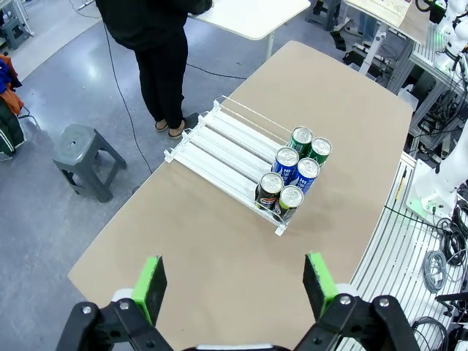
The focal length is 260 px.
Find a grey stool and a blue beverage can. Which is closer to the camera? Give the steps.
Grey stool: pixel (78, 146), depth ≈ 128.0 cm
Blue beverage can: pixel (308, 170), depth ≈ 56.4 cm
Compare the depths: 56.4 < 128.0
Closer to the camera: blue beverage can
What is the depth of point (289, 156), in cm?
57.9
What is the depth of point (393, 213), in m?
0.82
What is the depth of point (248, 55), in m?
2.29
